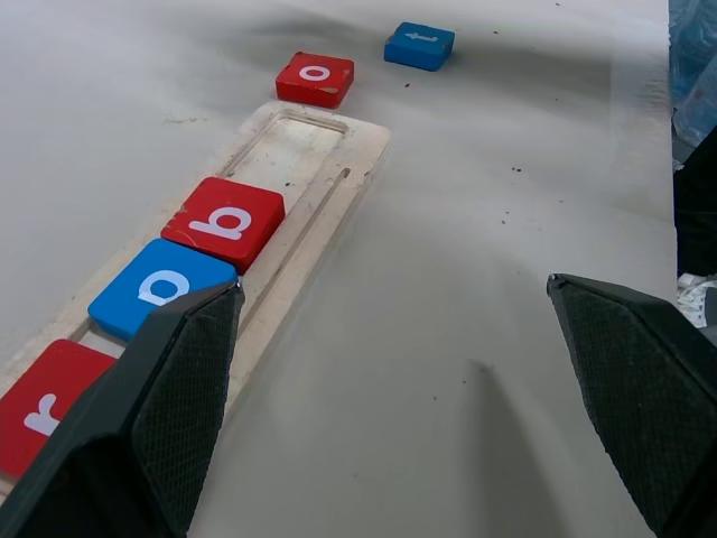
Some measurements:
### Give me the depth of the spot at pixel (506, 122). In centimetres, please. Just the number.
20

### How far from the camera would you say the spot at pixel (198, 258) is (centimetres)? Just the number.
13

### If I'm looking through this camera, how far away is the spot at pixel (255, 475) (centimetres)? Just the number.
10

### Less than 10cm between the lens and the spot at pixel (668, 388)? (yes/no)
yes

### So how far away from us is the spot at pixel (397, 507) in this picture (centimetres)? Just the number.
10

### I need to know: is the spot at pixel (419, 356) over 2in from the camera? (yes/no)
yes

